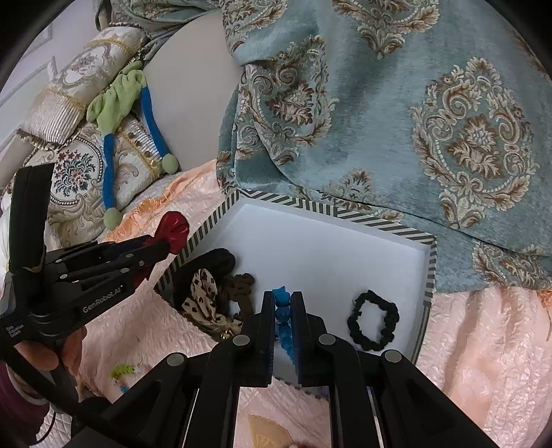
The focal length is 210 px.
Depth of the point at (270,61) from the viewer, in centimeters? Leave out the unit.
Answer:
24.3
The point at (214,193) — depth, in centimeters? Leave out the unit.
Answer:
44.4
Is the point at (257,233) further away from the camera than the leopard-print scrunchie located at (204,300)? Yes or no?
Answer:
Yes
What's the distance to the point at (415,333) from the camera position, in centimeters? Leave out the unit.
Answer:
17.7
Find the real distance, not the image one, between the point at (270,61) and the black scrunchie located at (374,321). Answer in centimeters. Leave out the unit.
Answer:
39.5
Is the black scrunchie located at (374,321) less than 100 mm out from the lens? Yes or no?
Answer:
No
